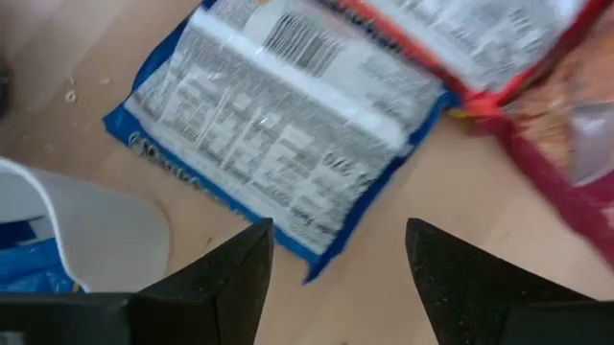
How far is the spot at (506, 229) from where the picture was taken? -> 6.4 in
Along the viewing direction, how far away is the blue packet @ (278, 125)? -> 5.3 in
Is the spot at (259, 31) nearer than 3 in to the camera or not? Answer yes or no. -> No
ok so the spot at (520, 220) and the spot at (305, 150), which one is further away from the camera in this shot -> The spot at (520, 220)
How far is the spot at (500, 115) from where the picture was taken? -> 5.8 in
I'd like the distance from the camera to the spot at (35, 259). -> 5.3 in
